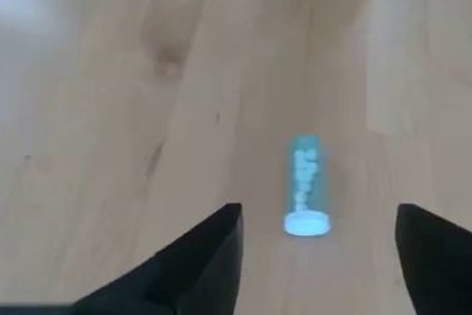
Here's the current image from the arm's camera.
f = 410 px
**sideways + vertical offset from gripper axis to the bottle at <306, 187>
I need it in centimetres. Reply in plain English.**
Aligning the claw with the bottle at <306, 187> in the gripper's frame takes 0.6 cm right and 4.8 cm down.

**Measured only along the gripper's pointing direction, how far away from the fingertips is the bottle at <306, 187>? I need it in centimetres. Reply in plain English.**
Ignoring sideways offset, the bottle at <306, 187> is ahead of the fingertips along the tool axis by 13.2 cm.

